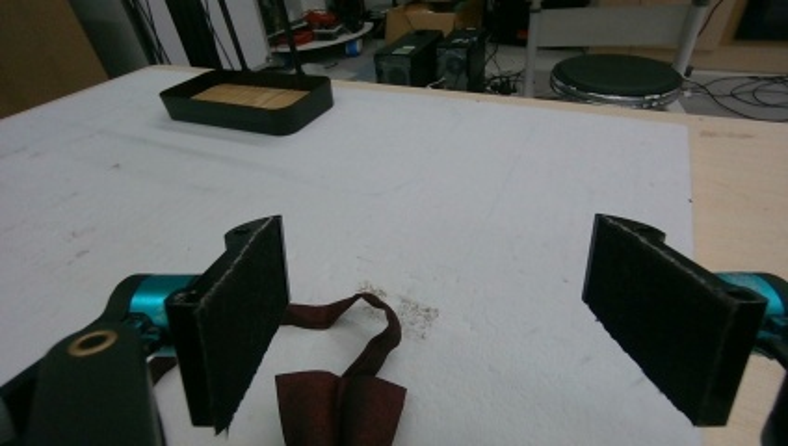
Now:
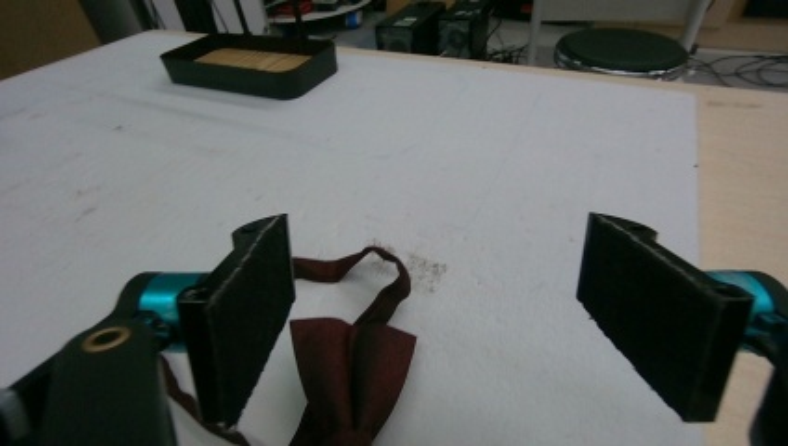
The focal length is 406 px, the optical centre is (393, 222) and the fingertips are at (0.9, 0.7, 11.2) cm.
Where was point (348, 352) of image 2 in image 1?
[335, 407]
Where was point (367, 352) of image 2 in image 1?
[354, 408]
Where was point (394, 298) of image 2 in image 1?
[384, 348]
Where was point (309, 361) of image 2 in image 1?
[294, 420]
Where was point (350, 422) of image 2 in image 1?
out of view
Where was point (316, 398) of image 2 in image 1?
out of view
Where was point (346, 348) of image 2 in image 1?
[333, 403]
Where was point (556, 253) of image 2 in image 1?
[550, 295]
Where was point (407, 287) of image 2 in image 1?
[398, 335]
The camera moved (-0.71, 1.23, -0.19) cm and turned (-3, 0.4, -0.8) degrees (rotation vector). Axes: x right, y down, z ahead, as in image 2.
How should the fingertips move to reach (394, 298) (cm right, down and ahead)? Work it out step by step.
Match in image 1: (384, 348)
Lens distortion: small
Without the rotation = (384, 348) rotated by (3, -0.4, 0.8) degrees = (380, 325)
Shift in y = 325 - 298 = 27 px
Pixels from centre = 325 - 222 = 103 px
Depth = (focal length · move down - pixels from centre · move ahead) / shift = (406 · 1.23 - 103 · (-0.19)) / 27 = (499.38 - (-19.57)) / 27 = 518.95 / 27 = 19.2 cm
Right of the camera = (x - centre x) · depth / focal length = (394 - 393) · 19.2 / 406 = 0.0 cm
Down from the camera = (y - centre y) · depth / focal length = (298 - 222) · 19.2 / 406 = 3.6 cm
From the fingertips = (right, down, depth) - fingertips = (0.0, 3.6, 19.2) - (0.9, 0.7, 11.2) = (-0.9, 2.9, 8.0) cm
Between the fingers? no
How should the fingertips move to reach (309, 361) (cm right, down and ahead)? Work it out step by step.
Match in image 1: (294, 420)
Lens distortion: small
Without the rotation = (294, 420) rotated by (3, -0.4, 0.8) degrees = (291, 393)
Shift in y = 393 - 361 = 32 px
Pixels from centre = 393 - 222 = 171 px
Depth = (focal length · move down - pixels from centre · move ahead) / shift = (406 · 1.23 - 171 · (-0.19)) / 32 = (499.38 - (-32.49)) / 32 = 531.87 / 32 = 16.6 cm
Right of the camera = (x - centre x) · depth / focal length = (309 - 393) · 16.6 / 406 = -3.4 cm
Down from the camera = (y - centre y) · depth / focal length = (361 - 222) · 16.6 / 406 = 5.7 cm
From the fingertips = (right, down, depth) - fingertips = (-3.4, 5.7, 16.6) - (0.9, 0.7, 11.2) = (-4.3, 5.0, 5.4) cm
Between the fingers? no
